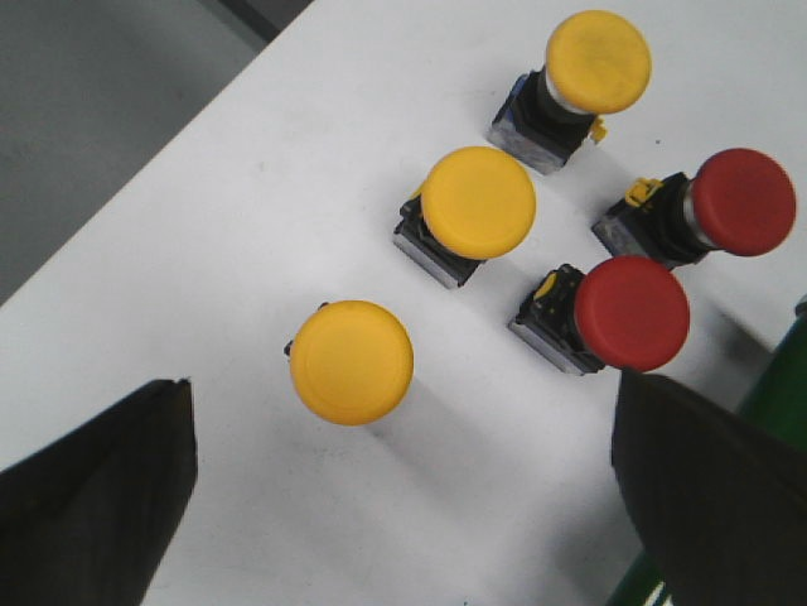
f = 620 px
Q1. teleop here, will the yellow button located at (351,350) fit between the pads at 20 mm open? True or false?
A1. False

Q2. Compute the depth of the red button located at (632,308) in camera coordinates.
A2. 201 mm

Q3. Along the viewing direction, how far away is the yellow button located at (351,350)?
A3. 189 mm

